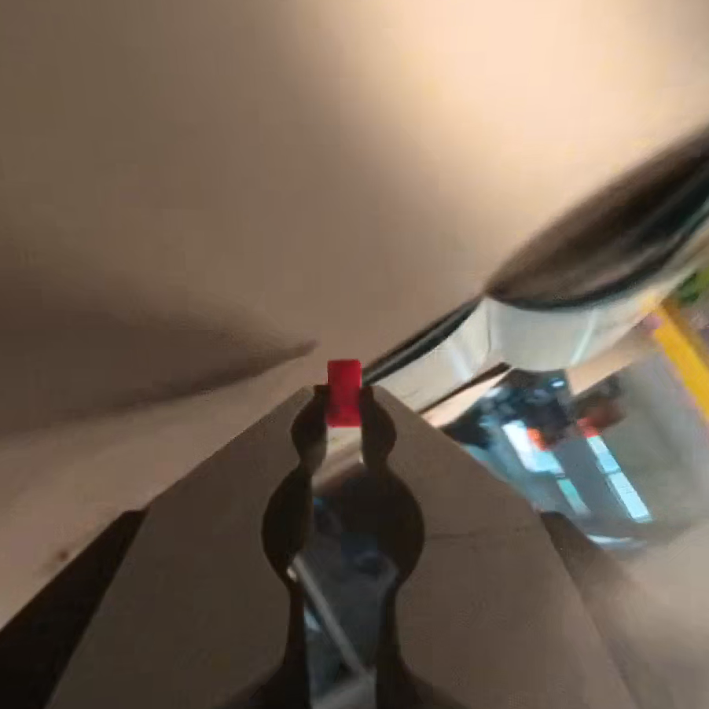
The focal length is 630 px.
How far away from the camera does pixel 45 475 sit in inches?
4.91

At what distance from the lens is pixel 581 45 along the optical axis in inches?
3.69

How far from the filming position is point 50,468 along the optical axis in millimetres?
124

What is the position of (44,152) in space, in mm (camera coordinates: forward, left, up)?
(54, 25, 16)

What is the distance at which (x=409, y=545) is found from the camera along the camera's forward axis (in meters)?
0.092

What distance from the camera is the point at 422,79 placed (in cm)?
7.8

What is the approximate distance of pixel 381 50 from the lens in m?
0.069

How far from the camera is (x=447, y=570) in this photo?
0.269 feet

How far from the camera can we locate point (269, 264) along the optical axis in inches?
3.82

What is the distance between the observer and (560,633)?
0.237ft

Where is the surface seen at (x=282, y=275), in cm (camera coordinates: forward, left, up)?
(10.4, 1.2, 1.1)
